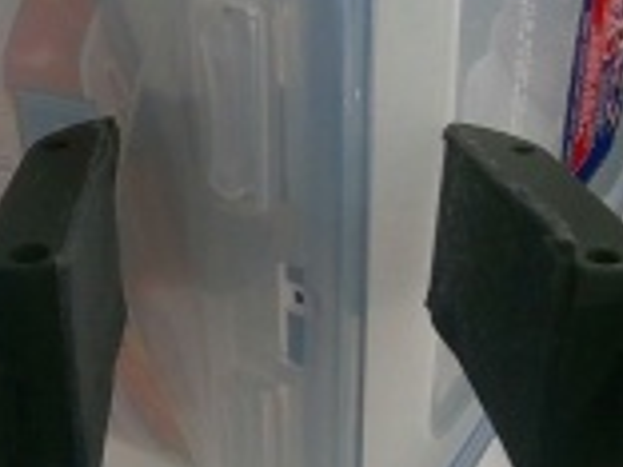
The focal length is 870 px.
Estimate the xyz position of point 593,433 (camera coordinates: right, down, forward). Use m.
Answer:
(0.027, 0.020, 0.089)

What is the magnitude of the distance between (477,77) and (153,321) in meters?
0.073

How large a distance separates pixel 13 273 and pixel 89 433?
2.0 cm

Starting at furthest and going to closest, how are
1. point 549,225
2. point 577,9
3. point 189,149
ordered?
point 577,9 → point 189,149 → point 549,225

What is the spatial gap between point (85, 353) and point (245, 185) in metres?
0.038

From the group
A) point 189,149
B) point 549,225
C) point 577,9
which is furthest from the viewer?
point 577,9

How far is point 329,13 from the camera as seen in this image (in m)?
0.098

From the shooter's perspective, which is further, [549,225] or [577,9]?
[577,9]

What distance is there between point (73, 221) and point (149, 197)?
0.153 feet

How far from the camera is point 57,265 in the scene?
3.12 inches

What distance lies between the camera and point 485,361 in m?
0.103

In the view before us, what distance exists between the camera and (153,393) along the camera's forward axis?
0.523 ft

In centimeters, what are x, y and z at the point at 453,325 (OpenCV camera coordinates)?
(1.8, 1.2, 11.4)

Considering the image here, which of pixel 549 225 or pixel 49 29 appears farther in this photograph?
pixel 49 29

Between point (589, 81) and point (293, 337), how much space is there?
123mm

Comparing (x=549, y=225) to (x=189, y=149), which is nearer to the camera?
(x=549, y=225)

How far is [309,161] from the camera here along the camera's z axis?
0.109 meters

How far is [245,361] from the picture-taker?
0.442 ft

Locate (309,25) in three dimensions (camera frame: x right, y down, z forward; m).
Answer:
(0.000, -0.024, 0.099)

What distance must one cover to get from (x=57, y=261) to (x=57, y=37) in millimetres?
65

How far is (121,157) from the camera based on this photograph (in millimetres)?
134

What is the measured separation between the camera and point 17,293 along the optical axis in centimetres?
7.9

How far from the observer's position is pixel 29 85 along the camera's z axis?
0.468 ft
